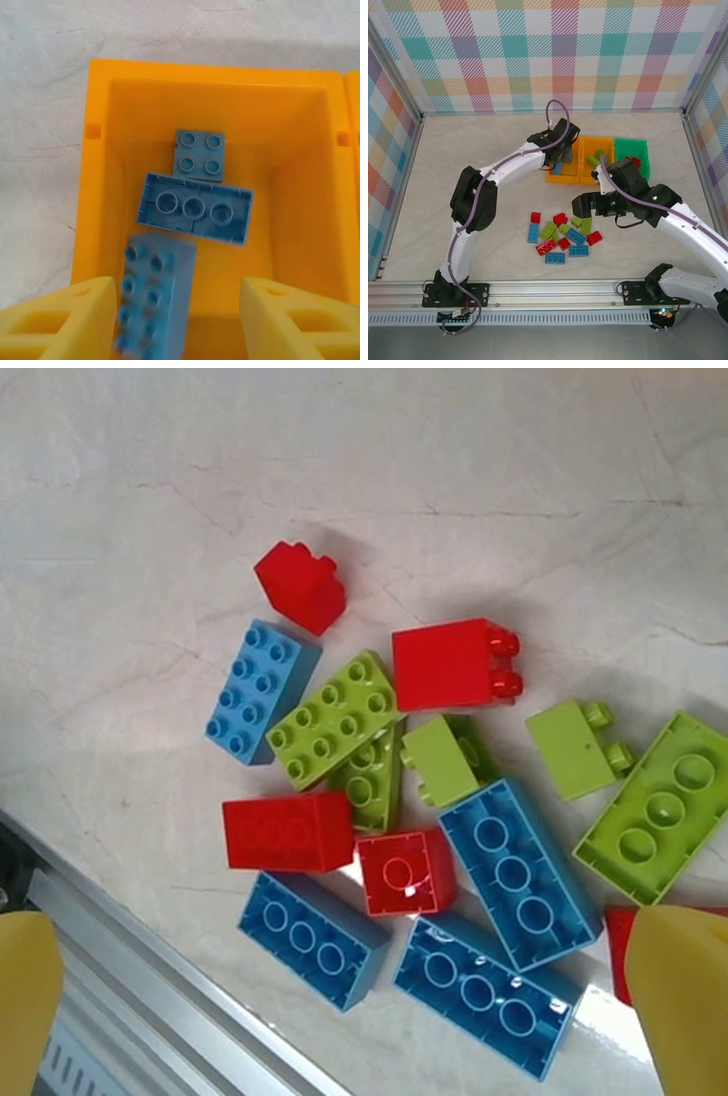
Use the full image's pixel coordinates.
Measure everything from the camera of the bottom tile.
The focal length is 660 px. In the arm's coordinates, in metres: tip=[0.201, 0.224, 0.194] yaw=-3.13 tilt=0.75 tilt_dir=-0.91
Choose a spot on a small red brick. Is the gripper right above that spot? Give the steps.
Small red brick: pixel (302, 584)
Where the gripper would land: (577, 831)
Gap right in the picture: about -0.102 m
Gap up in the picture: about 0.104 m
Picture right, in the arm's axes = (cos(yaw), sin(yaw)) = (cos(-3.13), sin(-3.13)) = (-1.000, -0.012)
Picture up, in the arm's axes = (-sin(yaw), cos(yaw)) = (0.012, -1.000)
Move = gap right * picture right + gap up * picture up = -0.102 * (-1.000, -0.012) + 0.104 * (0.012, -1.000) = (0.103, -0.103) m
Goal = tip + move = (0.201, 0.224) + (0.103, -0.103) = (0.304, 0.121) m
Length of the move = sqrt(0.103^2 + (-0.103)^2) = 0.146 m
Lined up (within 0.02 m)? 0.146 >= 0.02, so no
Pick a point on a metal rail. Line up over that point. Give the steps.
Metal rail: pixel (137, 996)
Where the gripper would land: (577, 831)
Gap right in the picture: about -0.240 m
Gap up in the picture: about -0.099 m
Picture right, in the arm's axes = (cos(yaw), sin(yaw)) = (cos(-3.13), sin(-3.13)) = (-1.000, -0.012)
Picture up, in the arm's axes = (-sin(yaw), cos(yaw)) = (0.012, -1.000)
Move = gap right * picture right + gap up * picture up = -0.240 * (-1.000, -0.012) + (-0.099) * (0.012, -1.000) = (0.239, 0.102) m
Goal = tip + move = (0.201, 0.224) + (0.239, 0.102) = (0.440, 0.326) m
Length of the move = sqrt(0.239^2 + 0.102^2) = 0.260 m
Already lined up (within 0.02 m)? 0.260 >= 0.02, so no
